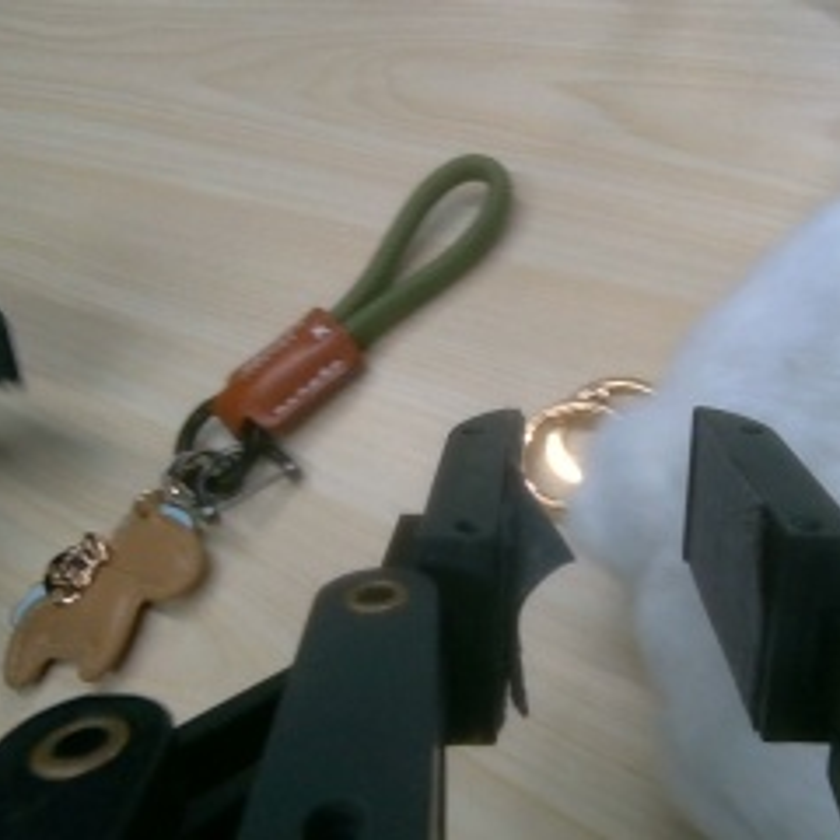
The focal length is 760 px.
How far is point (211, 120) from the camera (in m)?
0.286
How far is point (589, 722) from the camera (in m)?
0.146
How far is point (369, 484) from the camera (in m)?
0.186
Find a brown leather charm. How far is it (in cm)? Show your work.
Position in the image: (110, 575)
Edges: (13, 684), (187, 511)
Span in the image = √((187 − 13)² + (684 − 511)²) = 245 px
Physical span ≈ 5.7 cm
Distance from the camera = focal length × physical span / span in the image = 760 × 5.7 / 245 = 17.7 cm
